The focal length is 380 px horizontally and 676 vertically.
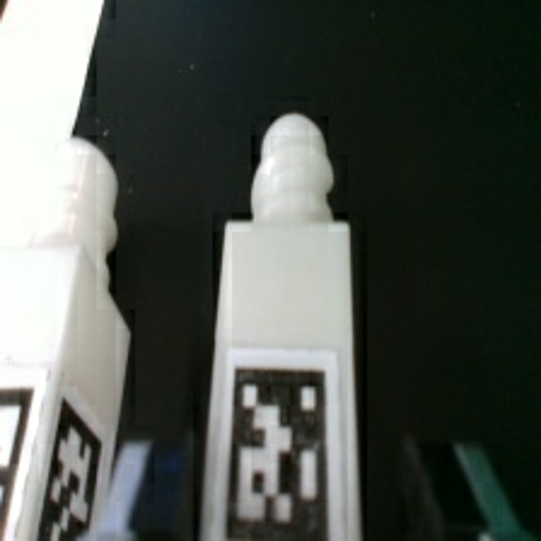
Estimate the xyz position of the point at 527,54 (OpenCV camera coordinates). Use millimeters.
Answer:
(97, -46, 146)

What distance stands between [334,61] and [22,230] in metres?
0.123

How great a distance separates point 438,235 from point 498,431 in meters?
0.038

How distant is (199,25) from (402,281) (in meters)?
0.107

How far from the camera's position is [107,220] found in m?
0.118

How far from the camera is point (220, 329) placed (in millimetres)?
85

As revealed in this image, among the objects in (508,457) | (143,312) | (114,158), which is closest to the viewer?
(508,457)

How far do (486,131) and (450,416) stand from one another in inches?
2.52

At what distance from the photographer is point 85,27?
173 millimetres

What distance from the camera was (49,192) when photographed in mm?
112

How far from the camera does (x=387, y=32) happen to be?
0.156 m

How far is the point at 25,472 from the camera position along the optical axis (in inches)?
3.12

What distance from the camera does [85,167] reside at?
11.6cm

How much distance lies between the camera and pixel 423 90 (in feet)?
0.474

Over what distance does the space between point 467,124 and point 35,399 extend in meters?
0.141

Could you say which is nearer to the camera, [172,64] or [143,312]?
[143,312]

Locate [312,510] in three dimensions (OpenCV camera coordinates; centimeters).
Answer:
(0.7, 2.6, 7.1)

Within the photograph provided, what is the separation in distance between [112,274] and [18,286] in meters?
0.038

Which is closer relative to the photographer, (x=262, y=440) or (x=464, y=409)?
(x=262, y=440)

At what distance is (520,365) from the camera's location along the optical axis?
0.109 meters

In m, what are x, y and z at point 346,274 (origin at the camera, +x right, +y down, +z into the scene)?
(0.016, 0.001, 0.087)

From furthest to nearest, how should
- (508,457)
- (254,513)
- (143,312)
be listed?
(143,312) > (508,457) > (254,513)
